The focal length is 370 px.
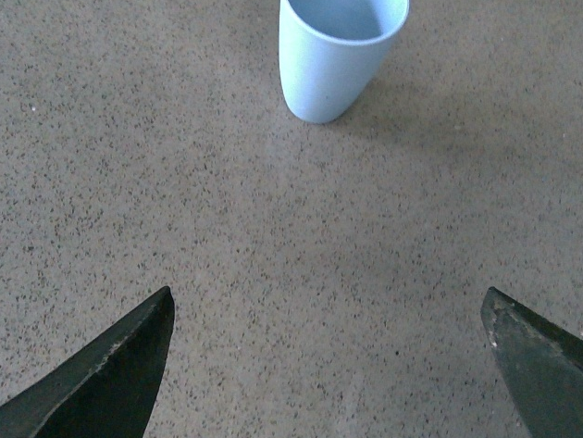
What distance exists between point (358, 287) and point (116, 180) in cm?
19.6

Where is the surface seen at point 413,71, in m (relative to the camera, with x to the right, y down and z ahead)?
(0.113, -0.137, 0.343)

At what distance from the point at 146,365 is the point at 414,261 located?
0.776 feet

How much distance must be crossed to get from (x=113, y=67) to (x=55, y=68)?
4.4 cm

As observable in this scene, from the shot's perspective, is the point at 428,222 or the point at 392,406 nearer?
the point at 392,406

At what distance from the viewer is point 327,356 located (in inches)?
9.98

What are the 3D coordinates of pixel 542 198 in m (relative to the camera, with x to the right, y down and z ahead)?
(0.217, -0.018, 0.317)

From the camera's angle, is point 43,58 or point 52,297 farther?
point 43,58

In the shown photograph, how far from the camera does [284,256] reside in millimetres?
271

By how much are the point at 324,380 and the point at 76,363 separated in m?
0.206

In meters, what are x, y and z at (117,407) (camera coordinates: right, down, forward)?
(-0.035, 0.038, 0.073)

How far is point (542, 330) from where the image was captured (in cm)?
8.0

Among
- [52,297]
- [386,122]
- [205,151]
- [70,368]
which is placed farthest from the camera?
[386,122]

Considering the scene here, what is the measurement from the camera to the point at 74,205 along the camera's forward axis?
0.263 meters

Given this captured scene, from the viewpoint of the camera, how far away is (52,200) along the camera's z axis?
0.262 meters

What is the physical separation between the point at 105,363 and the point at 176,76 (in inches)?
11.26

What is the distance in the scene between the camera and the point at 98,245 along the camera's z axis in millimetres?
256

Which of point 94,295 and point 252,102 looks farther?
point 252,102

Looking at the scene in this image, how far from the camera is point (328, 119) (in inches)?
11.91

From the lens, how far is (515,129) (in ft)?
1.107

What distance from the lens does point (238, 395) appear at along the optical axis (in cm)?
23.9

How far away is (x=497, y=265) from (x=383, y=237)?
95mm

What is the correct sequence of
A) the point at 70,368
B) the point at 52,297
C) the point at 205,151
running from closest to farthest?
the point at 70,368 → the point at 52,297 → the point at 205,151
